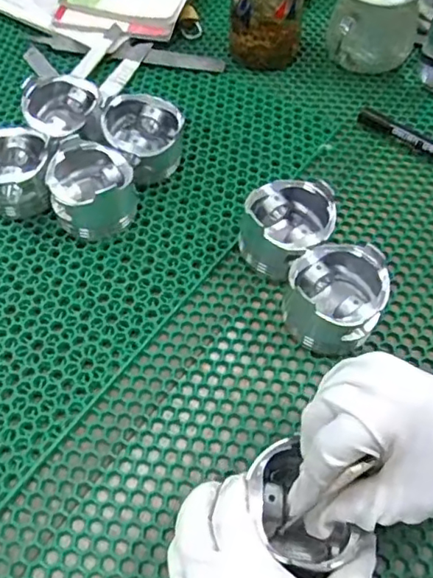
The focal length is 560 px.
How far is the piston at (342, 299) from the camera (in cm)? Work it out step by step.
Edge pixels: (334, 243), (334, 356)
Physical size ≈ 8.8 cm
Size in pixels = 356 - 243 = 113 px
Depth = focal length * physical size / size in pixels = 560 * 8.8 / 113 = 43.6 cm
